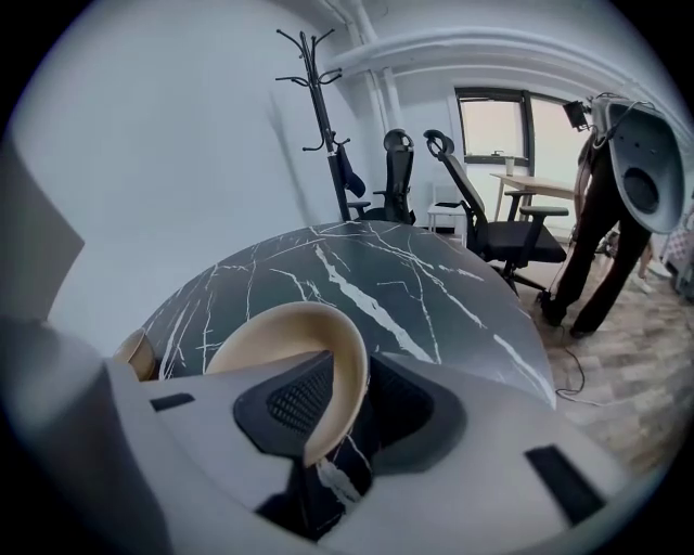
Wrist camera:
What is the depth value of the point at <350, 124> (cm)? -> 137.3 cm
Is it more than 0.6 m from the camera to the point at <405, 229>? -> No
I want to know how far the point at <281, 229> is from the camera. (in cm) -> 90.3 cm
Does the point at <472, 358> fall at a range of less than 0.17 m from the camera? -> Yes
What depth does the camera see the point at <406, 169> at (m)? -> 1.176 m
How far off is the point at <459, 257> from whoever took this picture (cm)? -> 22.2 cm
